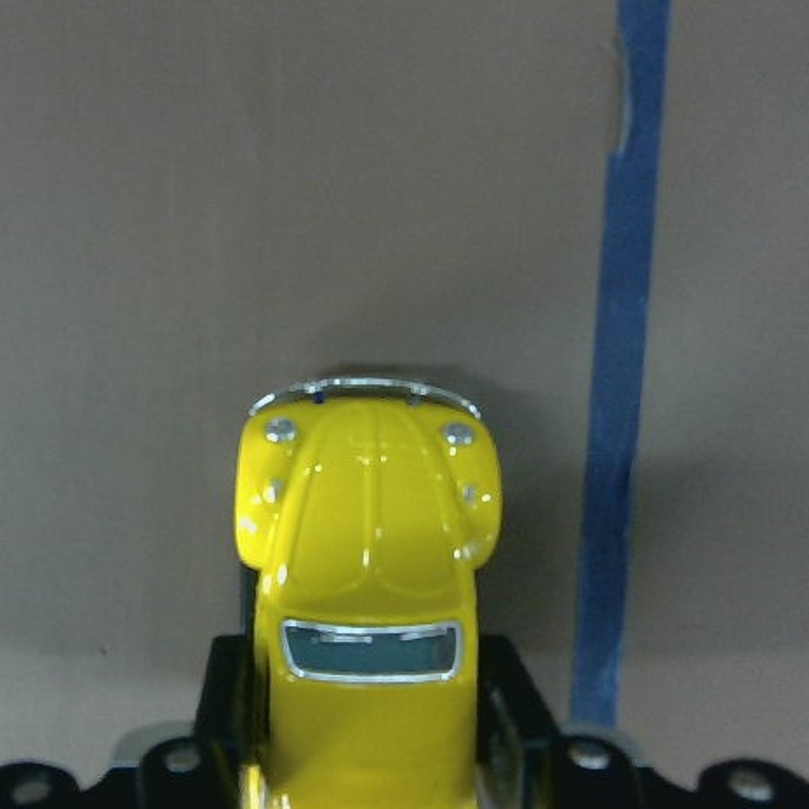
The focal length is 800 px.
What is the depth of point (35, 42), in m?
0.154
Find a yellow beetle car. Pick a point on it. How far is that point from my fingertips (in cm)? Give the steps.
Where the fingertips would meet: pixel (359, 683), depth ≈ 16.0 cm
Yellow beetle car: pixel (367, 494), depth ≈ 14.4 cm
Forward = object depth − fingertip depth = 14.4 − 16.0 = -1.6 cm
Right of the fingertips ≈ 0.0 cm
Down from the fingertips ≈ -4.0 cm
Total distance = √(forward² + right² + down²) = √((-1.6)² + 0.0² + (-4.0)²) = 4.3 cm
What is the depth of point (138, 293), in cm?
16.0
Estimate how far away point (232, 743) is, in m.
0.118
